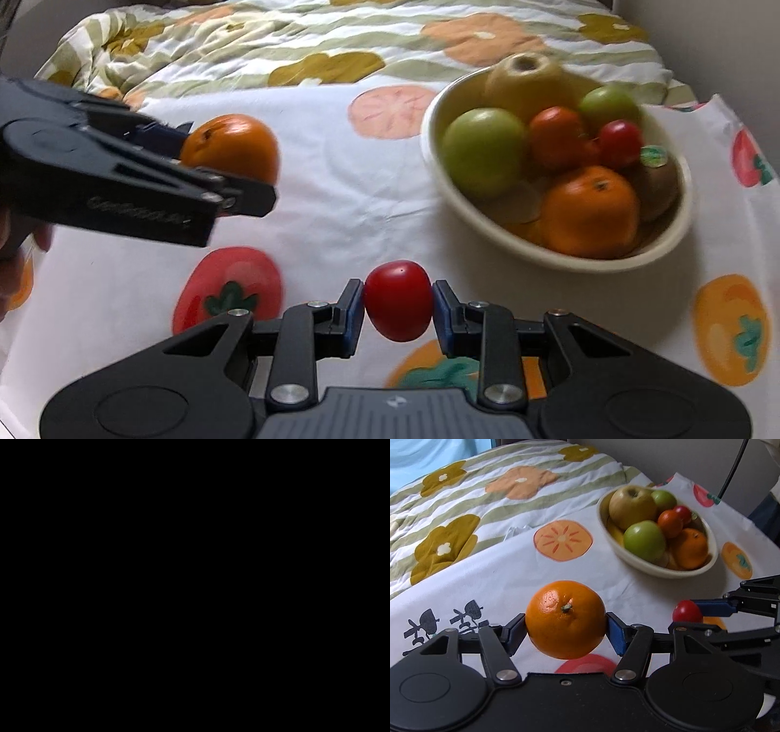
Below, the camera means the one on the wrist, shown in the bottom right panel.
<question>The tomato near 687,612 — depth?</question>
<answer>About 16.3 cm.</answer>
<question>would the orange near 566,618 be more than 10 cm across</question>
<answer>No.</answer>
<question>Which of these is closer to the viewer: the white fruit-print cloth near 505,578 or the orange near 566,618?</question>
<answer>The orange.</answer>
